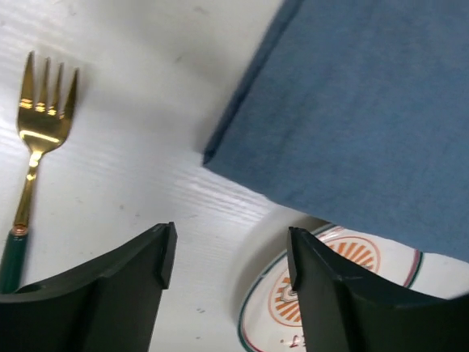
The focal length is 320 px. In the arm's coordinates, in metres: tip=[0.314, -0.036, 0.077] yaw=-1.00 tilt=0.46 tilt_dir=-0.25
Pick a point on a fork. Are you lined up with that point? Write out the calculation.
Fork: pixel (32, 137)
Spot straight below the gripper: (196, 167)
Error right in the image: about -0.083 m
Error up in the image: about 0.033 m
Image right, in the arm's axes = (cos(yaw), sin(yaw)) = (cos(-1.00), sin(-1.00)) = (0.540, -0.841)
Image up, in the arm's axes = (-sin(yaw), cos(yaw)) = (0.841, 0.540)
Move = error right * image right + error up * image up = -0.083 * (0.540, -0.841) + 0.033 * (0.841, 0.540) = (-0.017, 0.088) m
Target = tip + move = (0.314, -0.036) + (-0.017, 0.088) = (0.297, 0.052) m
Distance to move = sqrt((-0.017)^2 + 0.088^2) = 0.090 m
Lined up (within 0.02 m)? 0.090 >= 0.02, so no
